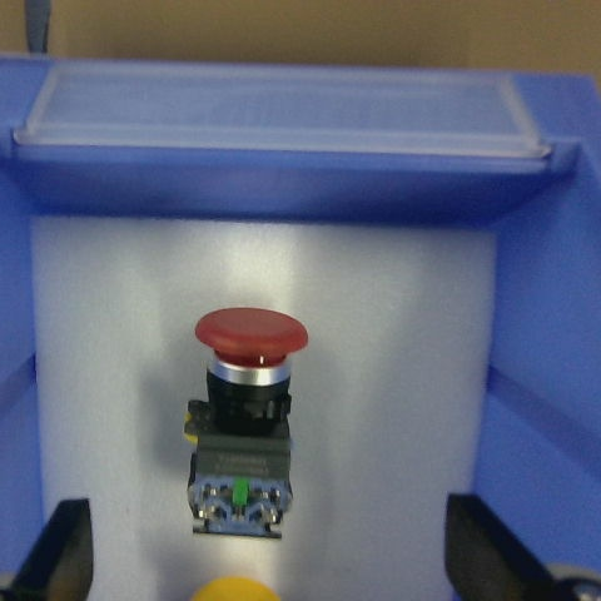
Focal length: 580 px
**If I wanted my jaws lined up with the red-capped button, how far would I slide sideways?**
Left by 4 millimetres

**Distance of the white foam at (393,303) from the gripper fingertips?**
Roughly 98 millimetres

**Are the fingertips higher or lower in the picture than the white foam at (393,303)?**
Lower

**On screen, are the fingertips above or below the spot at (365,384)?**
Below

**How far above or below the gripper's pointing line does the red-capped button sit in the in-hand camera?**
Up by 42 millimetres

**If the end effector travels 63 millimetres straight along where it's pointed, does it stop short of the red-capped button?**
No

